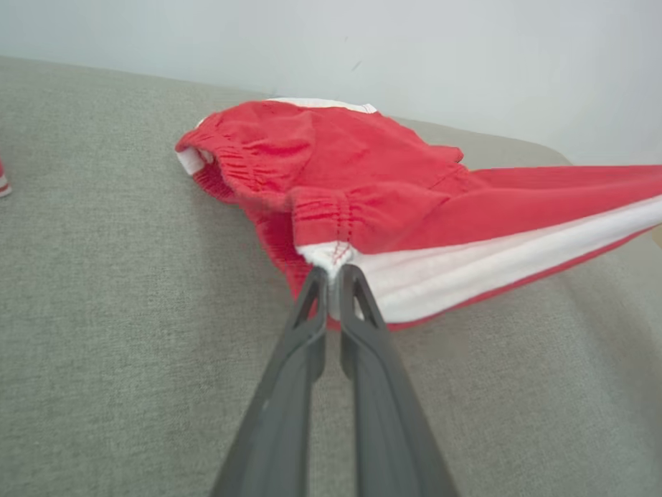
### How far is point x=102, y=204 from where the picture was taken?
19.4 cm.

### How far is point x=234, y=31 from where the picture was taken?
44.7 cm.

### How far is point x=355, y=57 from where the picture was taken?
53.1 cm.

